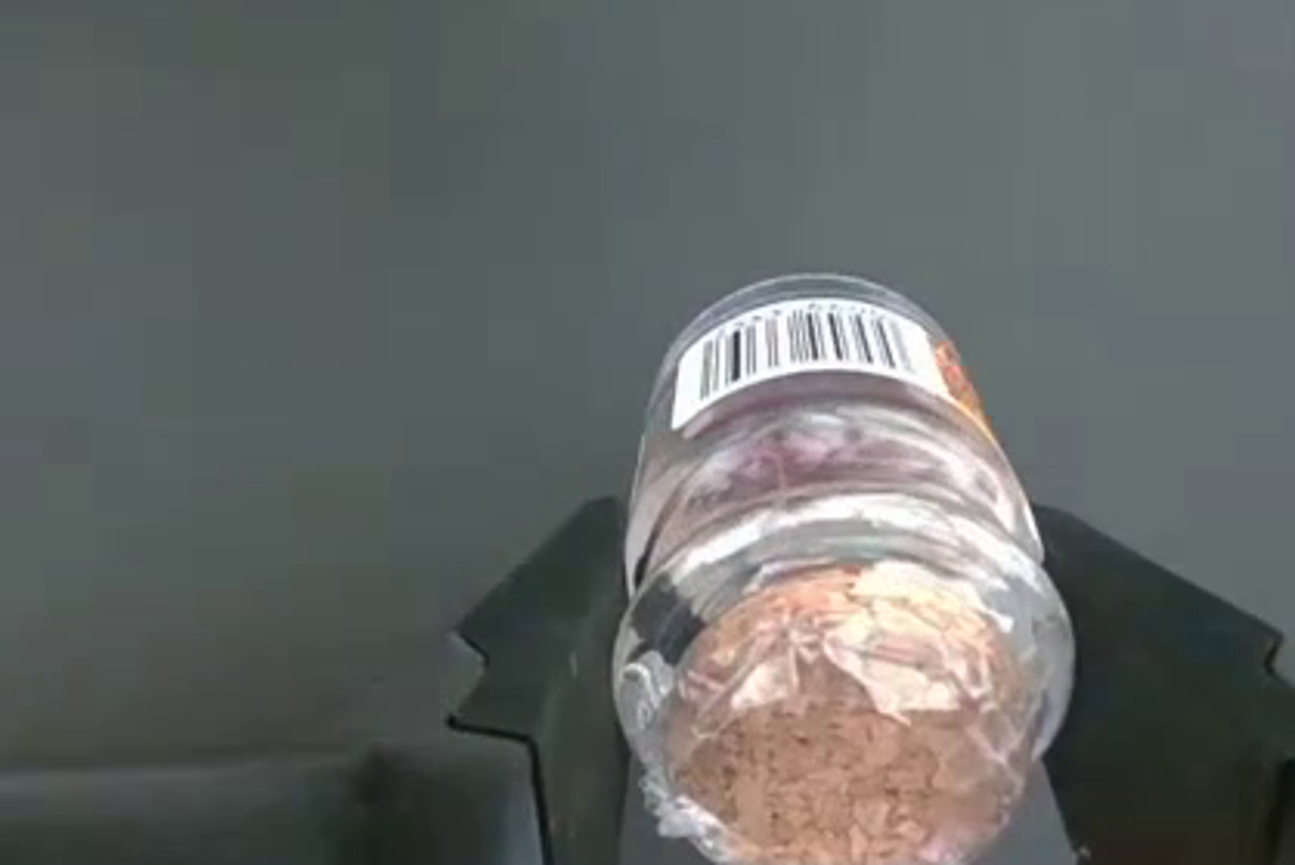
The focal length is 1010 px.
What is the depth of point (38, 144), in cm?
22.5
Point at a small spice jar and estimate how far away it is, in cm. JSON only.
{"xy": [844, 652], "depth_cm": 6.8}
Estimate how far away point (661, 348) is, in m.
0.234
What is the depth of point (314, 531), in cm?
22.4
